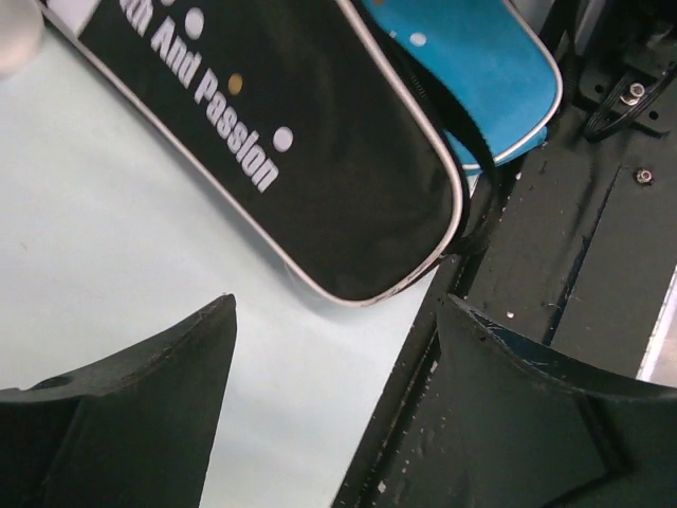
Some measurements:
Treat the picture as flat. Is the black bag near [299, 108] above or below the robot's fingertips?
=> Above.
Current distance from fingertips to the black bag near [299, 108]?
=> Roughly 11.8 centimeters.
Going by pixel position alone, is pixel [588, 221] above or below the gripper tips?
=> Above.
